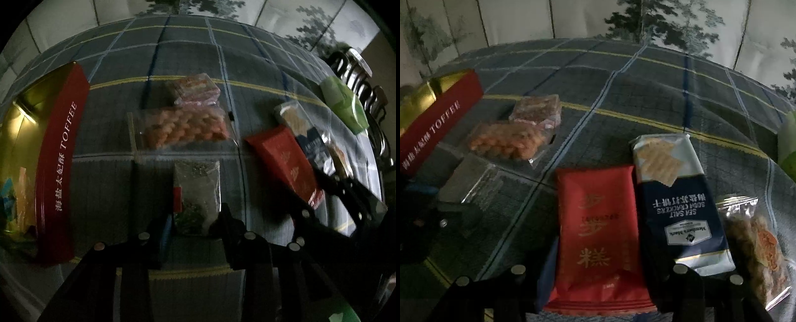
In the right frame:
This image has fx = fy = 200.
Of pixel (601, 273) and the blue cracker packet seen at (677, 202), which one is farther from the camera?
Answer:
the blue cracker packet seen at (677, 202)
The red packet seen at (598, 224) further away than pixel (536, 27)? (yes/no)
Answer:
no
For this image, determine the depth of pixel (639, 20). [centimeters]
Answer:
72.6 cm
i need the depth for pixel (538, 321)
[centimeters]
Answer:
8.5 cm
How far off is pixel (689, 156) from whoever took this picture? [centimeters]
Answer:
14.9 cm
Compare pixel (605, 303) with pixel (558, 47): which one is closer to the camera?
Answer:
pixel (605, 303)
Taking depth into account, what's the distance between the red packet seen at (598, 224) and the blue cracker packet seen at (677, 202)? [centimeters]
Answer:
5.6 cm
